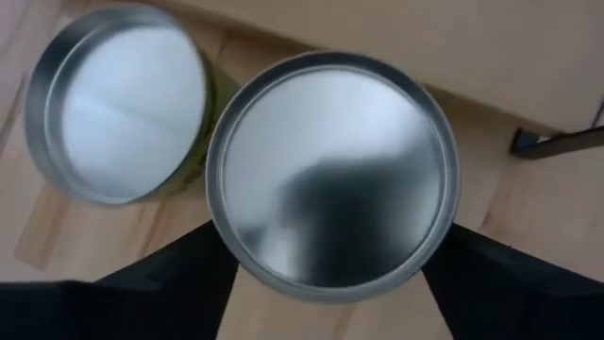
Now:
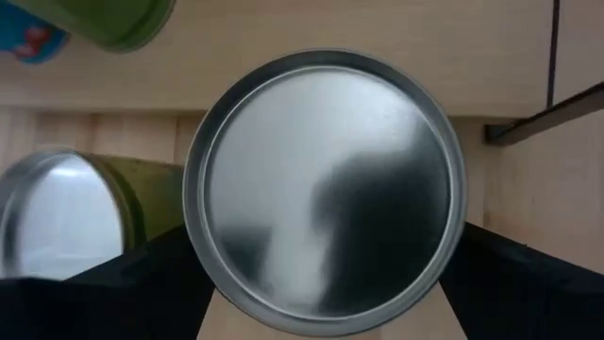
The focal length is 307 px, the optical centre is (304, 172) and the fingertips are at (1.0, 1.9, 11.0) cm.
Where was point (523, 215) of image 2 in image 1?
[522, 224]
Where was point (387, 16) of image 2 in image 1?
out of view
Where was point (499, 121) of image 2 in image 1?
[537, 129]
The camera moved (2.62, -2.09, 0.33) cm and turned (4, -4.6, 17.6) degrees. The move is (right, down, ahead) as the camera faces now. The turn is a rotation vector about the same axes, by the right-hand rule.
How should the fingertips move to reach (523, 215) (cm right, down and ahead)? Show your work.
Same point in image 1: (522, 224)
Lens distortion: small
Without the rotation = (522, 224) rotated by (-4, 4.6, -17.6) degrees = (572, 172)
Shift in x = 572 - 523 = 49 px
Pixels from centre = 572 - 304 = 268 px
Depth = (focal length * move right - pixels from centre * move ahead) / shift = (307 * 2.62 - 268 * 0.33) / 49 = (804.34 - 88.44) / 49 = 715.9 / 49 = 14.6 cm
Right of the camera ≈ 10.6 cm
Down from the camera ≈ 2.1 cm
Offset = (right, down, depth) - fingertips = (10.6, 2.1, 14.6) - (1.0, 1.9, 11.0) = (9.6, 0.2, 3.6) cm
Is that point where the fingertips would close? no
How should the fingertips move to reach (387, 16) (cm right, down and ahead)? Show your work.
Same point in image 1: out of view, so can't triangulate
Depth ≈ 13.4 cm
Right of the camera = (x - centre x) * depth / focal length = (387 - 304) * 13.4 / 307 = 3.6 cm
Down from the camera = (y - centre y) * depth / focal length = (16 - 172) * 13.4 / 307 = -6.8 cm
Offset = (right, down, depth) - fingertips = (3.6, -6.8, 13.4) - (1.0, 1.9, 11.0) = (2.6, -8.7, 2.4) cm
Is that point where the fingertips would close? no
